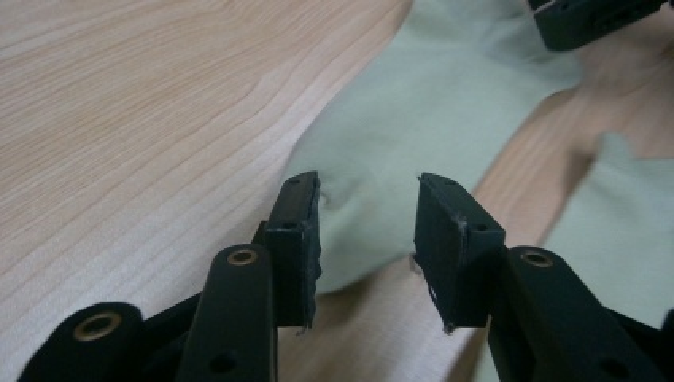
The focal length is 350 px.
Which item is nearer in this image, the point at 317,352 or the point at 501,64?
the point at 317,352

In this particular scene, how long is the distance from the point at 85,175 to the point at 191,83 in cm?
5.7

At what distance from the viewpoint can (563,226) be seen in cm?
14.3

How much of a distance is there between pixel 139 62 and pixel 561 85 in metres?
0.209

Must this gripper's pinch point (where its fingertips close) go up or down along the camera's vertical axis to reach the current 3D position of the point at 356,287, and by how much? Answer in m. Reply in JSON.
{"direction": "down", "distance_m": 0.027}

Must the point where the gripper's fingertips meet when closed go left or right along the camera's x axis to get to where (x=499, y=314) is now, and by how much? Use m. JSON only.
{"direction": "right", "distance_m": 0.025}

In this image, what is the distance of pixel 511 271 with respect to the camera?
6.8 cm

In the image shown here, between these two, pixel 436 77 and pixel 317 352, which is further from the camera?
pixel 436 77

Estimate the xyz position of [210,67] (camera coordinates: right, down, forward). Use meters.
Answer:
(-0.058, -0.057, 0.157)

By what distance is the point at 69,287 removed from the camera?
11.2 centimetres

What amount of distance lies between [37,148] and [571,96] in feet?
0.801

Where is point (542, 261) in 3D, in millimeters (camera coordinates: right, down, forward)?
(42, 14, 70)

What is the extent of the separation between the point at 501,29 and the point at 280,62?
12.8 cm

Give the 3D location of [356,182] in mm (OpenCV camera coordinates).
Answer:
(8, -4, 141)

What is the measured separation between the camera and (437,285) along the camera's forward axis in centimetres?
8.7

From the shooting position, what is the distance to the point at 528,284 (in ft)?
0.205

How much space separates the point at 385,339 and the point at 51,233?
12.1 centimetres

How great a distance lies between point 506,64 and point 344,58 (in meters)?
0.087

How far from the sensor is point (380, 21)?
18.5 cm

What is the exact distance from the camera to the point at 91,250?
0.386 feet

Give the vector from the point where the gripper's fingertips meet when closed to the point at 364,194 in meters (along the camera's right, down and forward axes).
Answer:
(0.002, -0.006, 0.026)

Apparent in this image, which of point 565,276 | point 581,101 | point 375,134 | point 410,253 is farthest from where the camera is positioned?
point 581,101

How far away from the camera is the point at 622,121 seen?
175mm

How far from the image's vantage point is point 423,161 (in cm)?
15.0

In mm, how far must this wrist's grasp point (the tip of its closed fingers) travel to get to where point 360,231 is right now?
21

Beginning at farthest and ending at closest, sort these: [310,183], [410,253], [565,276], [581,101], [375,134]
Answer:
[581,101], [375,134], [410,253], [310,183], [565,276]
